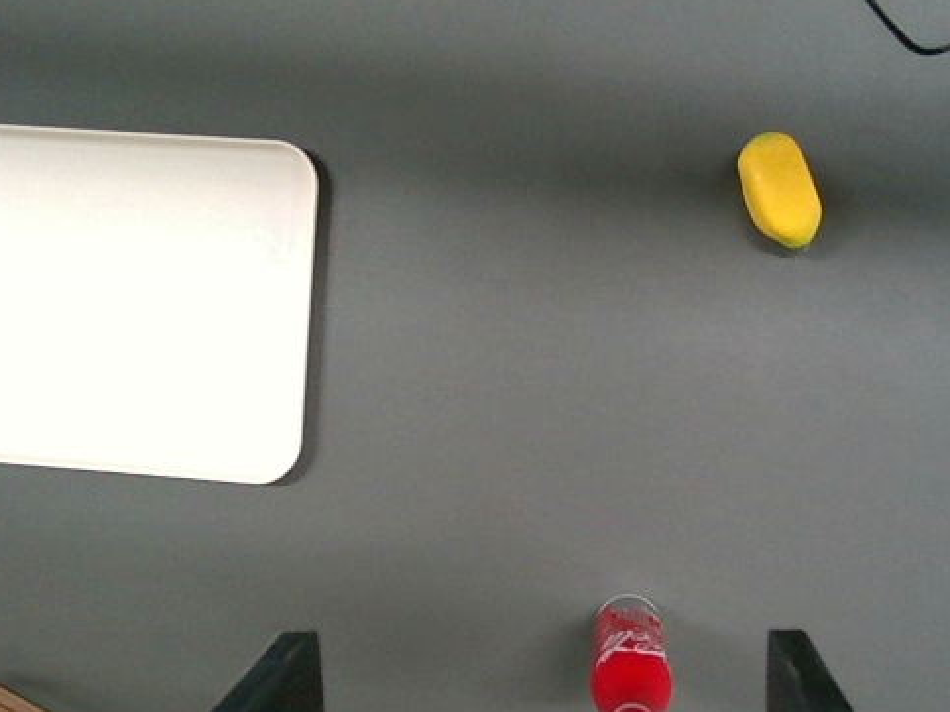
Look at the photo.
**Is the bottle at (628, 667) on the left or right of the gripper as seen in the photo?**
right

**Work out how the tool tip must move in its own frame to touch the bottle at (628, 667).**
Right by 3.5cm, down by 15.7cm, forward by 28.8cm

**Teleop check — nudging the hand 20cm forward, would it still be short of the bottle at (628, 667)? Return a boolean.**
True

